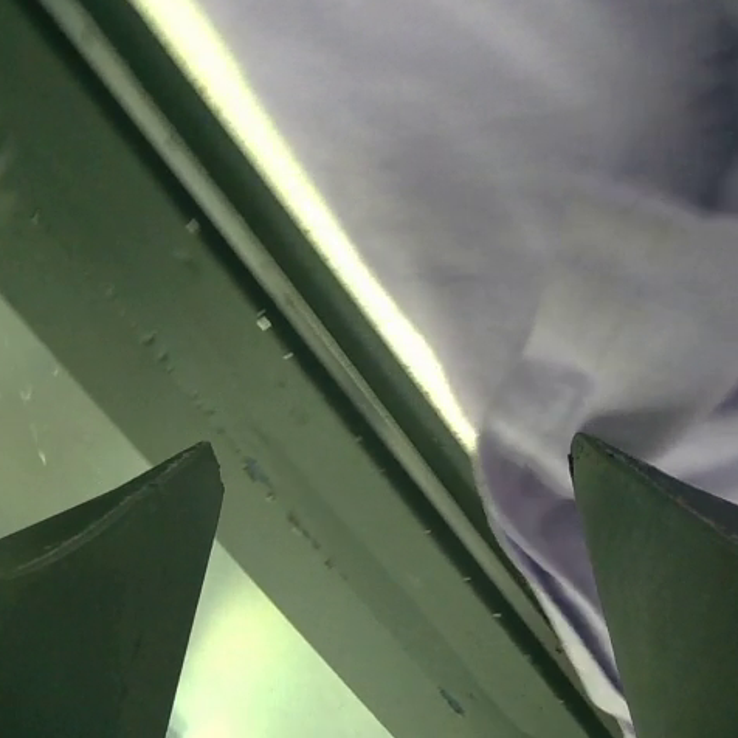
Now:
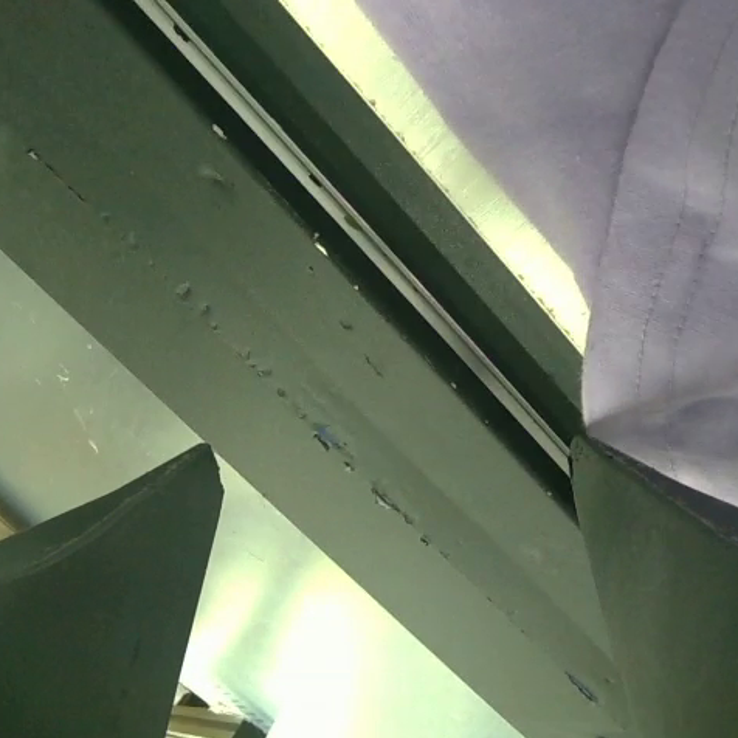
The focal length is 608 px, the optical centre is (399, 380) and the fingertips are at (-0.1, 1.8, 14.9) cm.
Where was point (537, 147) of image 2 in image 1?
[419, 283]
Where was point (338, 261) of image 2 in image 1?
[276, 334]
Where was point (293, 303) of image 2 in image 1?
[237, 360]
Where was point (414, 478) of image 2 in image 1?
[323, 510]
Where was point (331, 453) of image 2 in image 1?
[256, 484]
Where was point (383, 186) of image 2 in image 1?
[313, 287]
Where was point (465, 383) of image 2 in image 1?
[368, 438]
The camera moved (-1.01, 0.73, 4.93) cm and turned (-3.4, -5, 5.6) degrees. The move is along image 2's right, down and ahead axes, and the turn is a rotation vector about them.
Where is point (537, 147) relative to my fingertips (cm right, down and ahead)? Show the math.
Same point in image 1: (419, 283)
Lens distortion: small
With the camera's turn undone = (419, 283) rotated by (3.4, 5, -5.6) degrees = (461, 241)
Disparity in y = 241 - 147 = 94 px
Pixels from centre = 241 - 380 = -139 px
Depth = (focal length * move down - pixels from centre * move ahead) / disparity = (608 * 0.73 - (-139) * 4.93) / 94 = (443.84 - (-685.27)) / 94 = 1129.11 / 94 = 12.0 cm
Right of the camera = (x - centre x) * depth / focal length = (537 - 399) * 12.0 / 608 = 2.7 cm
Down from the camera = (y - centre y) * depth / focal length = (147 - 380) * 12.0 / 608 = -4.6 cm
Offset = (right, down, depth) - fingertips = (2.7, -4.6, 12.0) - (-0.1, 1.8, 14.9) = (2.8, -6.4, -2.9) cm
Would closing now pinch that exact spot? no
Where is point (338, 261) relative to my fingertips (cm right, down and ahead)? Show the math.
Same point in image 1: (276, 334)
Lens distortion: small
With the camera's turn undone = (276, 334) rotated by (3.4, 5, -5.6) degrees = (324, 308)
Disparity in y = 308 - 261 = 47 px
Pixels from centre = 308 - 380 = -72 px
Depth = (focal length * move down - pixels from centre * move ahead) / disparity = (608 * 0.73 - (-72) * 4.93) / 47 = (443.84 - (-354.96)) / 47 = 798.8 / 47 = 17.0 cm
Right of the camera = (x - centre x) * depth / focal length = (338 - 399) * 17.0 / 608 = -1.7 cm
Down from the camera = (y - centre y) * depth / focal length = (261 - 380) * 17.0 / 608 = -3.3 cm
Offset = (right, down, depth) - fingertips = (-1.7, -3.3, 17.0) - (-0.1, 1.8, 14.9) = (-1.6, -5.1, 2.1) cm
Would closing now pinch that exact spot? no
